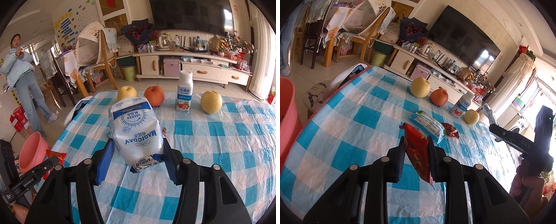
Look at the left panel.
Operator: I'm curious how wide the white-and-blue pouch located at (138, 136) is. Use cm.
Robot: approx. 5.4 centimetres
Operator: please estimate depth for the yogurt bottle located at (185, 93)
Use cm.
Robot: approx. 29.2 centimetres
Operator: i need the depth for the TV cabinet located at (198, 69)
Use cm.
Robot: approx. 110.1 centimetres
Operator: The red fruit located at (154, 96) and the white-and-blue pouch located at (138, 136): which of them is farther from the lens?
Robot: the red fruit
